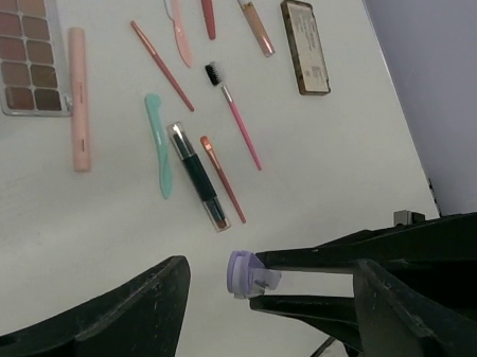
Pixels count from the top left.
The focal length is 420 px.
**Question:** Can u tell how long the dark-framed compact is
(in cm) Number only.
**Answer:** 13.1

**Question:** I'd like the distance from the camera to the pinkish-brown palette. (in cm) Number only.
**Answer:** 34.3

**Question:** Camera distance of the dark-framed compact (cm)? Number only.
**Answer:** 56.3

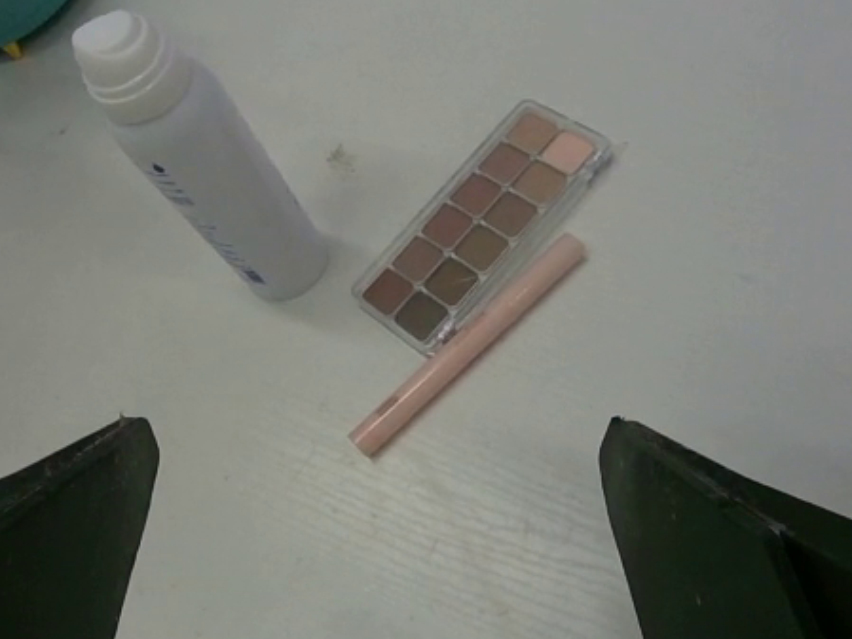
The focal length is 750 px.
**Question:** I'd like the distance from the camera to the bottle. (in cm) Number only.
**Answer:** 27.4

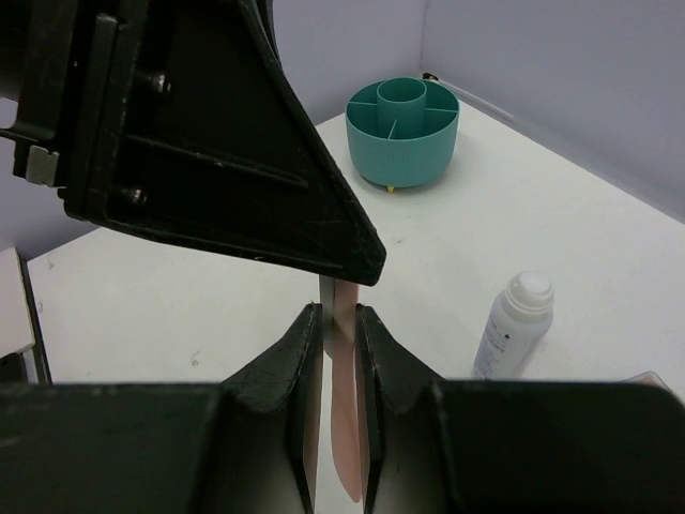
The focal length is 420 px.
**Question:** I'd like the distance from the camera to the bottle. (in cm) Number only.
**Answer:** 30.2

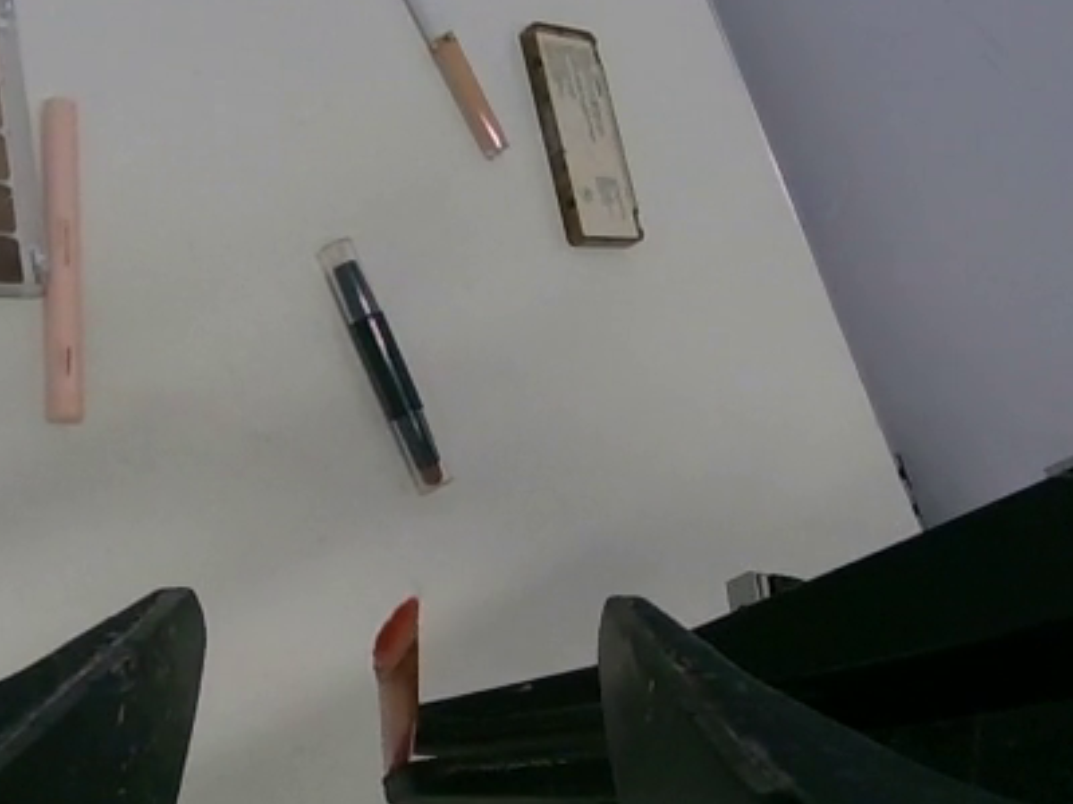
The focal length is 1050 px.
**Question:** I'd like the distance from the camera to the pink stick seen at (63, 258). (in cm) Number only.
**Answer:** 40.0

